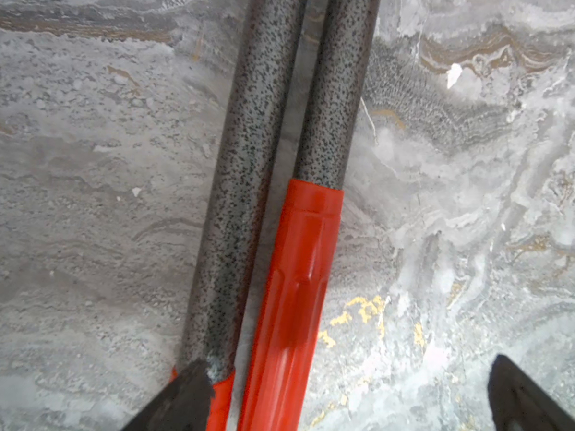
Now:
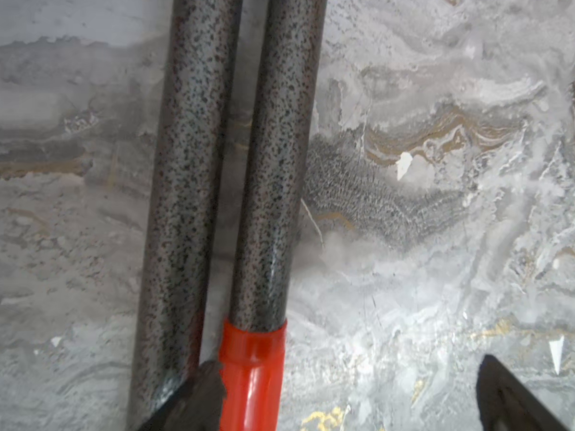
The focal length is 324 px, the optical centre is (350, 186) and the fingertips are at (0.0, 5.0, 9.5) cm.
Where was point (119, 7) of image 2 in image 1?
out of view
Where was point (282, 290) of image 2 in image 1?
[344, 158]
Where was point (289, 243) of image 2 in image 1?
[349, 125]
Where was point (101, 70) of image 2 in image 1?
out of view
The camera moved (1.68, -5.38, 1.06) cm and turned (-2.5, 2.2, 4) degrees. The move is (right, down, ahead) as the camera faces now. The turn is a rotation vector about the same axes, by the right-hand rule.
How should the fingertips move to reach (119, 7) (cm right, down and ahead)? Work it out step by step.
Match in image 1: out of view, so can't triangulate
Depth by eye ≈ 12.6 cm
Right of the camera ≈ -9.0 cm
Down from the camera ≈ -6.5 cm
Offset = (right, down, depth) - fingertips = (-9.0, -6.5, 12.6) - (0.0, 5.0, 9.5) = (-9.0, -11.5, 3.1) cm
Between the fingers? no
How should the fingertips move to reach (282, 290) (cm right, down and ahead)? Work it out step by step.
Match in image 1: (344, 158)
Lens distortion: small
Without the rotation = (344, 158) rotated by (2.5, -2.2, -4) degrees = (329, 145)
Parallax in y = 145 - 290 = -145 px
Pixels from centre = 145 - 186 = -41 px
Depth = (focal length · move down - pixels from centre · move ahead) / parallax = (324 · (-5.38) - (-41) · 1.06) / (-145) = (-1743.12 - (-43.46)) / (-145) = -1699.66 / (-145) = 11.7 cm
Right of the camera ≈ -2.4 cm
Down from the camera ≈ 3.5 cm
Offset = (right, down, depth) - fingertips = (-2.4, 3.5, 11.7) - (0.0, 5.0, 9.5) = (-2.4, -1.5, 2.2) cm
Between the fingers? no
